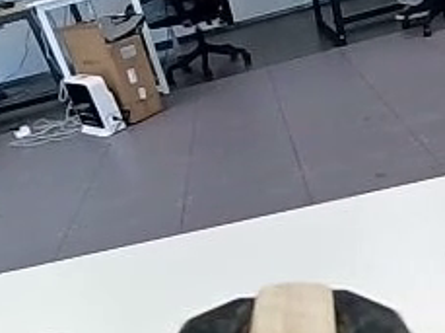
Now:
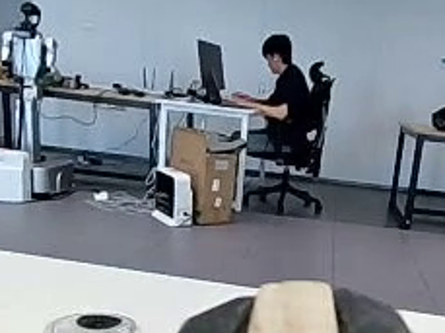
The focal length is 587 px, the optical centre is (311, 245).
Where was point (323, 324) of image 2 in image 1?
on the gripper
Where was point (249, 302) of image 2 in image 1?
on the gripper
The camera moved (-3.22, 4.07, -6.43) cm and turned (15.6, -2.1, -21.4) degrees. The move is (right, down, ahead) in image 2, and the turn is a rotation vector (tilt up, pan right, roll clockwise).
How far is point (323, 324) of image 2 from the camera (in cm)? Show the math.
Match in image 1: it moves with the camera, so can't triangulate
Depth by eye ≈ 8.1 cm
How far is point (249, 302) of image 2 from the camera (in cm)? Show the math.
Match in image 1: it moves with the camera, so can't triangulate
Depth by eye ≈ 9.3 cm
